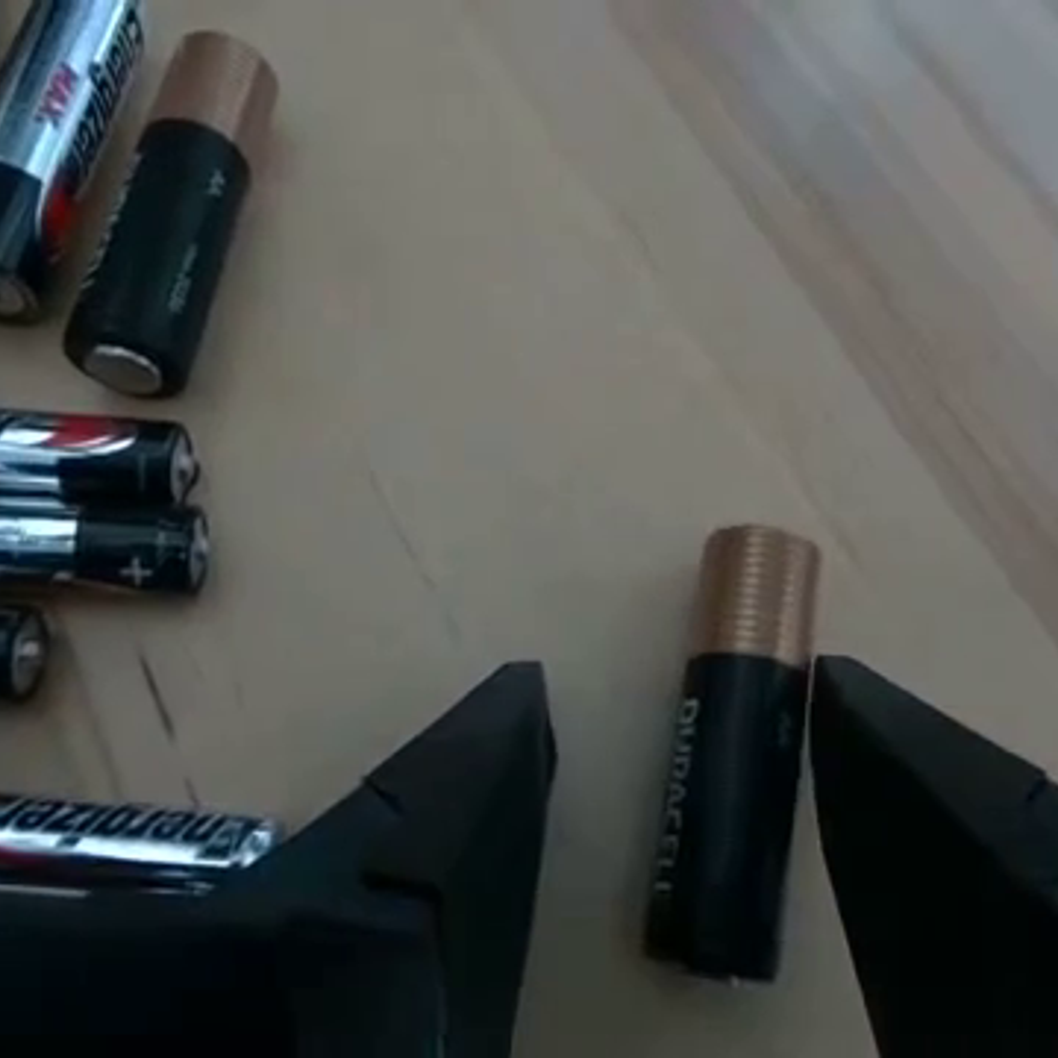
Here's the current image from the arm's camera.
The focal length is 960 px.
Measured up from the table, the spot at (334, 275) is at 0 inches.
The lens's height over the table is 4 inches.
